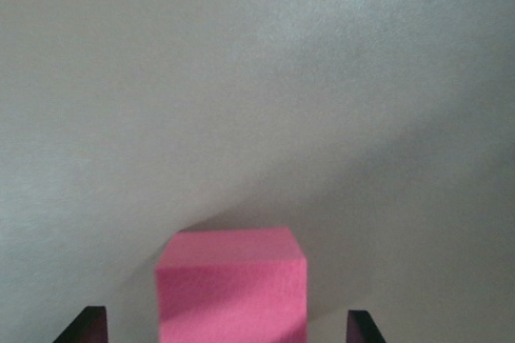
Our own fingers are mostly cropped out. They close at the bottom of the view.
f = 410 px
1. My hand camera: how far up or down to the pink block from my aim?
That's 19 millimetres up, gripper frame.
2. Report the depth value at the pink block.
Its depth is about 161 millimetres.
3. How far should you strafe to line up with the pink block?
It's 2 millimetres to the right.
